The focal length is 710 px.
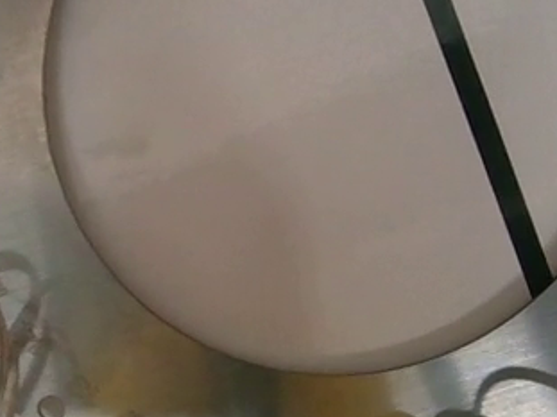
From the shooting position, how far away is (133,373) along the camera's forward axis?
11.0 centimetres

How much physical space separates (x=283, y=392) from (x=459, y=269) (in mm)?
33

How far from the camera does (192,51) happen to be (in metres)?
0.11

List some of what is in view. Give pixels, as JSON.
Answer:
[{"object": "flat grey metal keyring", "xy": [169, 387]}]

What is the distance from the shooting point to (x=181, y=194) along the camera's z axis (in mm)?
110

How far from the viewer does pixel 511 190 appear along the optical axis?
0.365 feet

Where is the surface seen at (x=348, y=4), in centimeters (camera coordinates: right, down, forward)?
(1.0, -3.1, 11.0)

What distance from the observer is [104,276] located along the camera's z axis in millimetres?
109

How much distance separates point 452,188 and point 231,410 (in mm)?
48

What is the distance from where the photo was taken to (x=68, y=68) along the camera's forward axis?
0.11 m

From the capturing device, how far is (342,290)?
4.36 inches

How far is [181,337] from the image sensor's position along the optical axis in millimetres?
110

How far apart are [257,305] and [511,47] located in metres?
0.05

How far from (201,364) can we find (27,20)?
2.38 inches

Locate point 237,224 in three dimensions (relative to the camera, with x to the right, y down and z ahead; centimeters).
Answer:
(-0.7, 0.3, 11.0)
